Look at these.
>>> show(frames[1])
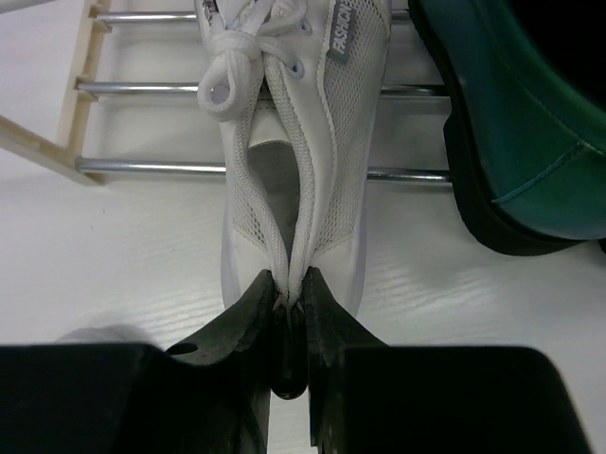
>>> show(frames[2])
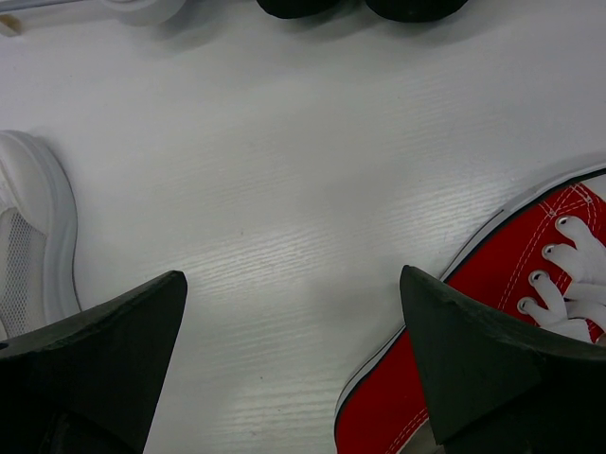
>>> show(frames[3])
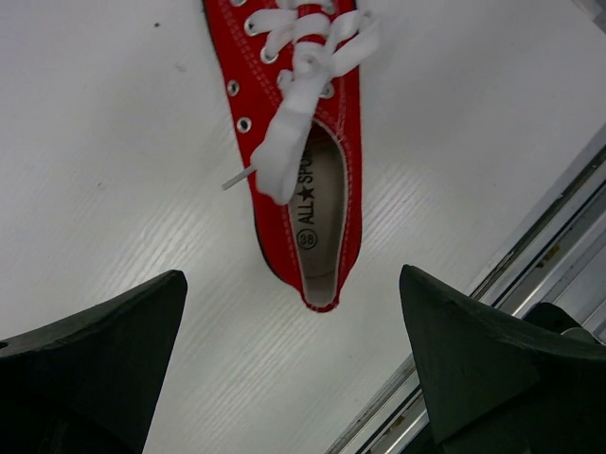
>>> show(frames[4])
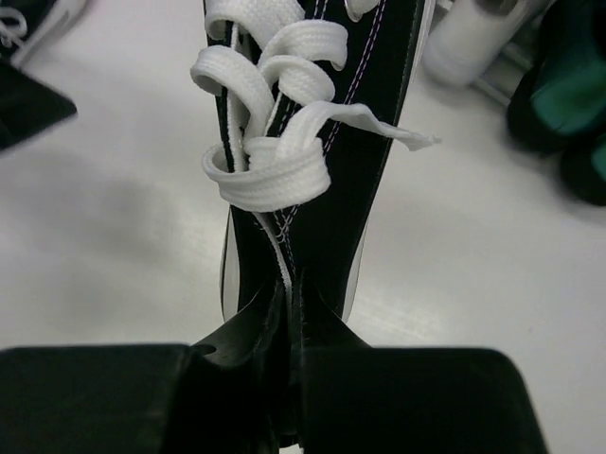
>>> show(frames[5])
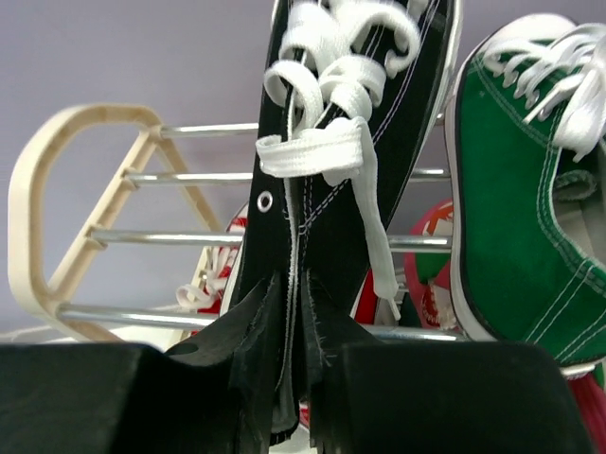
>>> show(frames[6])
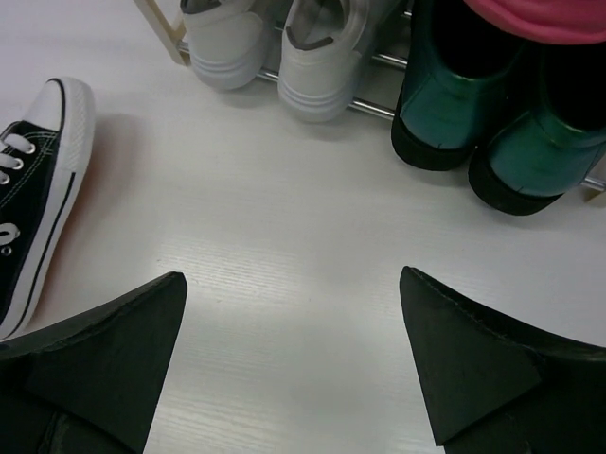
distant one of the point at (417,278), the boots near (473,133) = boots near (473,133)
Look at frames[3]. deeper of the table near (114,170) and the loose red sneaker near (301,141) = table
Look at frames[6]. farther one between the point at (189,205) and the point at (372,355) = point at (189,205)
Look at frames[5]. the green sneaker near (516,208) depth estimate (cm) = 16.4
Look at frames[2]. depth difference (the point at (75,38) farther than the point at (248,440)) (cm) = 7.0
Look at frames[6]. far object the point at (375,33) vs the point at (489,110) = point at (375,33)
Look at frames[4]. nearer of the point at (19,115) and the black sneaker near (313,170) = black sneaker near (313,170)
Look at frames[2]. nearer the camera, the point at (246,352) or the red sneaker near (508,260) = red sneaker near (508,260)
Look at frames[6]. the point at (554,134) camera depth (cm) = 22.8
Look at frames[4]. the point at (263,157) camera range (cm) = 11.7
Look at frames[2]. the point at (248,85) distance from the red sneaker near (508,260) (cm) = 21.9
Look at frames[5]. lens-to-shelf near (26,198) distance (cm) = 21.0
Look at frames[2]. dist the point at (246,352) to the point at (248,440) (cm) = 6.1
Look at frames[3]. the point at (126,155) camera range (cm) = 23.9
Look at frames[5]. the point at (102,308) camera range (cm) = 22.4
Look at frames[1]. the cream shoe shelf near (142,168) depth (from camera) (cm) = 24.5
